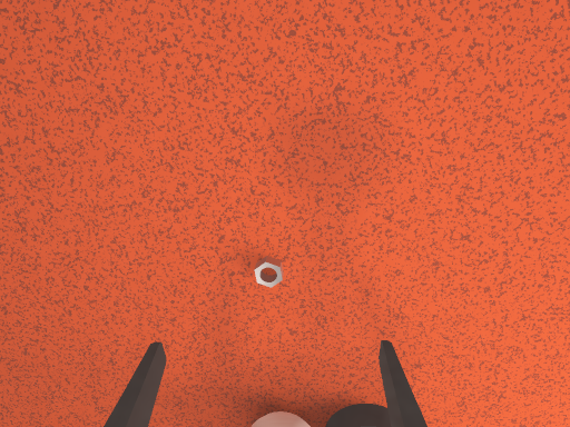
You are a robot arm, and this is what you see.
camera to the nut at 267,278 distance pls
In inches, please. 10 in.
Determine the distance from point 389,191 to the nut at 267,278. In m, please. 0.09 m.
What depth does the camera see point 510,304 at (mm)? 249 mm.
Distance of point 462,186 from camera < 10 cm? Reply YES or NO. NO.
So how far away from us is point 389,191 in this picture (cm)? 23 cm.
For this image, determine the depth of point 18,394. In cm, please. 31 cm.
